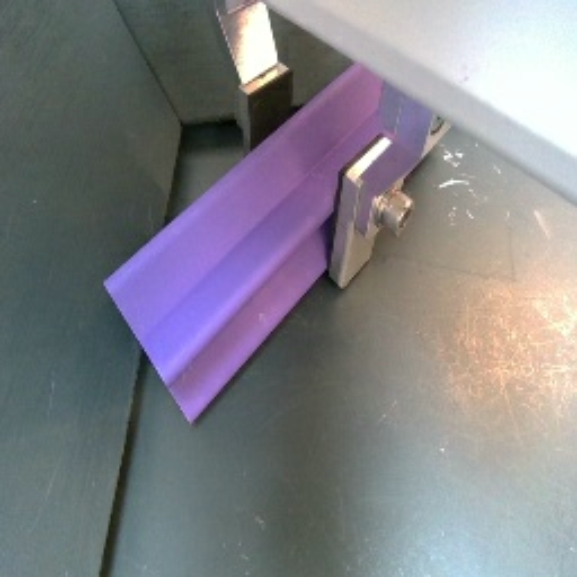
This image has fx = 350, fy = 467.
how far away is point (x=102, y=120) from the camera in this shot 15cm
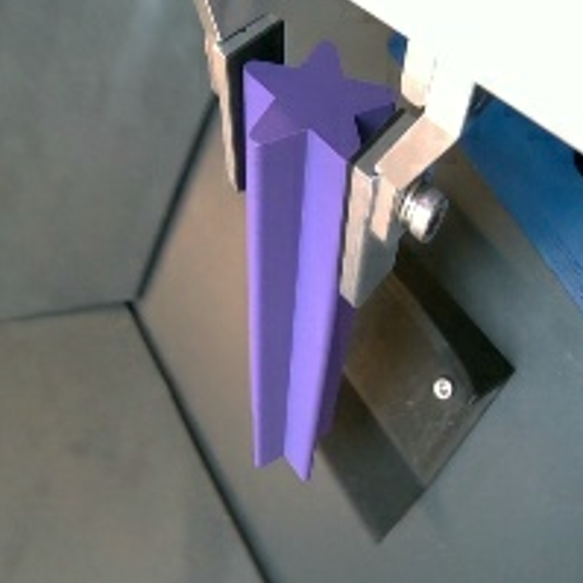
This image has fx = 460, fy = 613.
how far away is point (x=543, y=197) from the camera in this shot 21cm
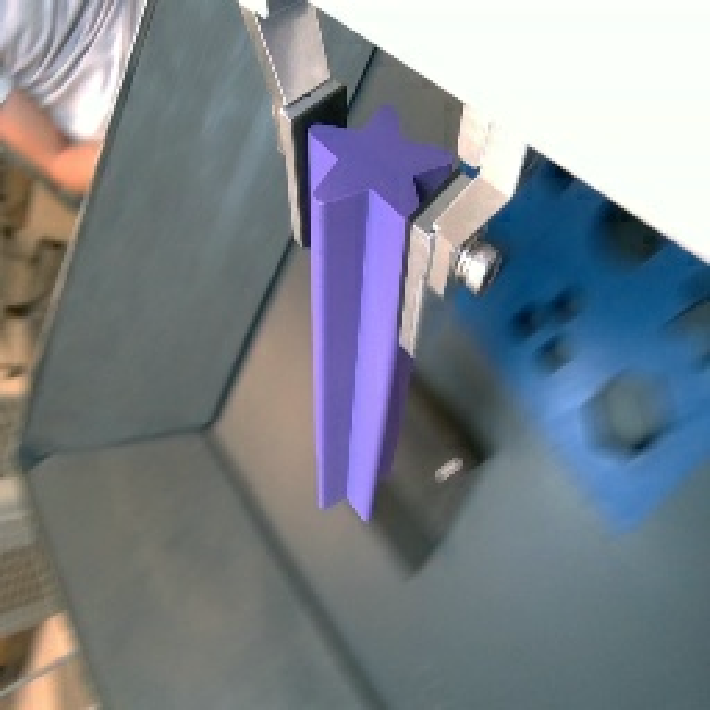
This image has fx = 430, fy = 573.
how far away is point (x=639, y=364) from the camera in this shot 29cm
